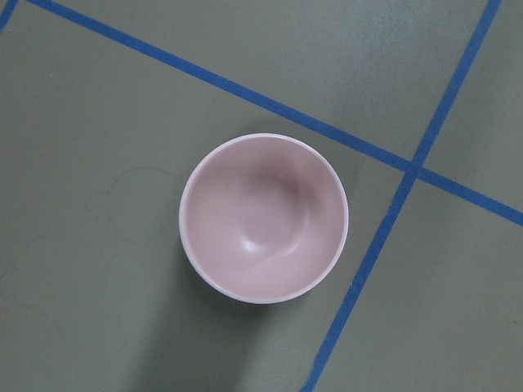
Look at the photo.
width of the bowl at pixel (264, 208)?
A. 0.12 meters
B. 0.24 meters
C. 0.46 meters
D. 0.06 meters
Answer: A.
